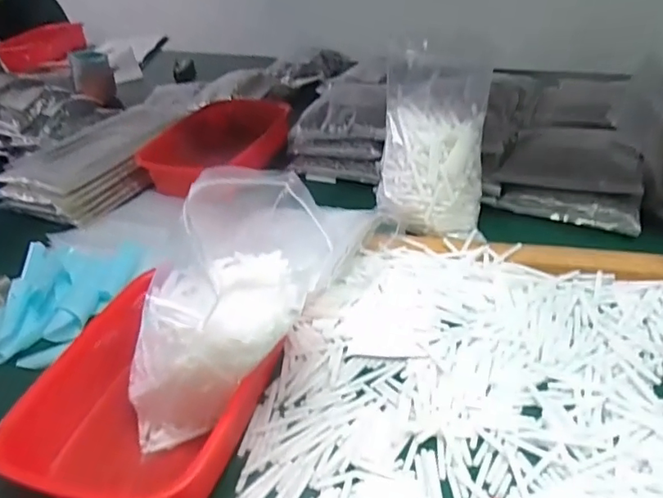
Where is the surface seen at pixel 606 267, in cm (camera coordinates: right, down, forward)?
(32.0, 2.2, 62.0)

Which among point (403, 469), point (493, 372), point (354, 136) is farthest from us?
point (354, 136)

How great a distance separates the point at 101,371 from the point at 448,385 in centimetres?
36.3

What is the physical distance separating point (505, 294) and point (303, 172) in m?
0.453

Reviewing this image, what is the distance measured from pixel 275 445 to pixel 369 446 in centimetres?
8.9

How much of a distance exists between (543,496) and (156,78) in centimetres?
153.8

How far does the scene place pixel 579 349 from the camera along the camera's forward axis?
544 mm

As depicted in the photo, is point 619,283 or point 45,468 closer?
point 45,468

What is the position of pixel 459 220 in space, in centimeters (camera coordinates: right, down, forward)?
(16.9, -3.8, 70.4)

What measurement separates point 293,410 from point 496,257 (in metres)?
0.311

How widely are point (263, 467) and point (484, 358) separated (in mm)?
247

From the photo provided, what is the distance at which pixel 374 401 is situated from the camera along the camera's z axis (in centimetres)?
53.2

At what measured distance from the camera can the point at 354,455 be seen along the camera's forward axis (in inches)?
19.06

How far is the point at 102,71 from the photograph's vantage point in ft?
4.300

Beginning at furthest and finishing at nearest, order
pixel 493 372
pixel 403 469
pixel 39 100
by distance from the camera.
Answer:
pixel 39 100
pixel 493 372
pixel 403 469

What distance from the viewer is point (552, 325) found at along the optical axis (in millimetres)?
575

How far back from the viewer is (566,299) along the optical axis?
0.603 meters

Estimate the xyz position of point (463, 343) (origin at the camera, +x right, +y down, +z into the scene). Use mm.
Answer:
(142, 102, 571)

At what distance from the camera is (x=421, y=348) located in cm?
57.3

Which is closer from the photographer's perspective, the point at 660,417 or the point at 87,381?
the point at 660,417

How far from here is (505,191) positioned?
29.93 inches

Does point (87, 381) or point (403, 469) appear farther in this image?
point (87, 381)

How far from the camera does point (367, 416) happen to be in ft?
1.692
